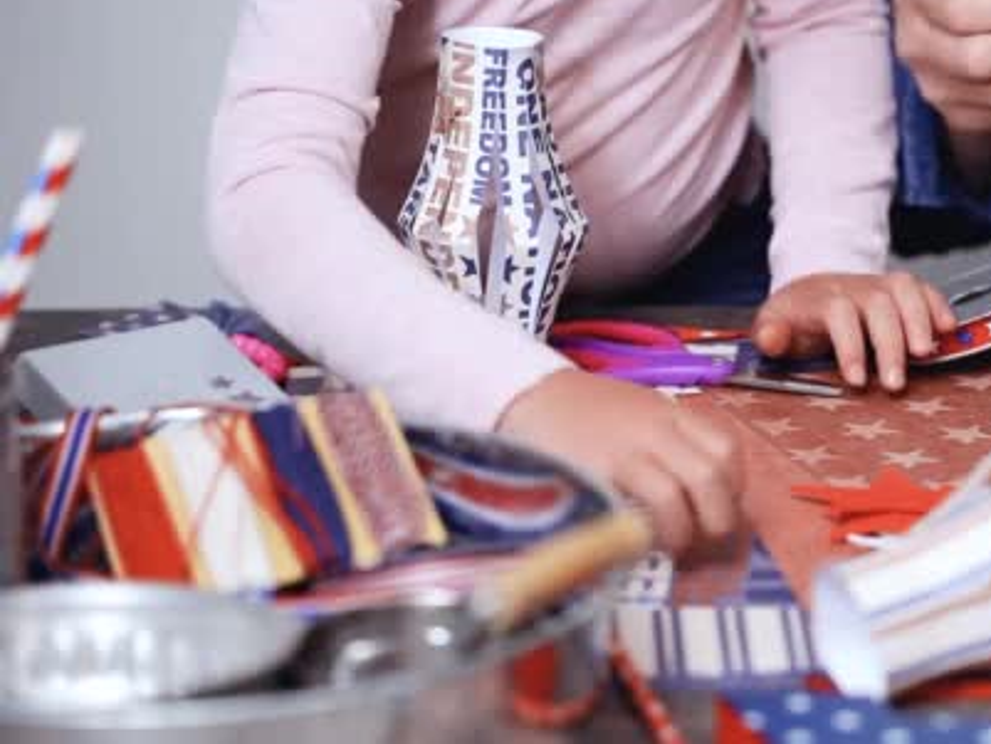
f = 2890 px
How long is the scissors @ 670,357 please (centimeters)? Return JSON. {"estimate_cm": 13.8}
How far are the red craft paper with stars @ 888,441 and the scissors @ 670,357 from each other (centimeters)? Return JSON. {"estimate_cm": 12.9}
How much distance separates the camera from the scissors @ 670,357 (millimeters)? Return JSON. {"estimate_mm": 1319}
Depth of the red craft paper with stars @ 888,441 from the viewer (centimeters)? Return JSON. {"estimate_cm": 124.0}
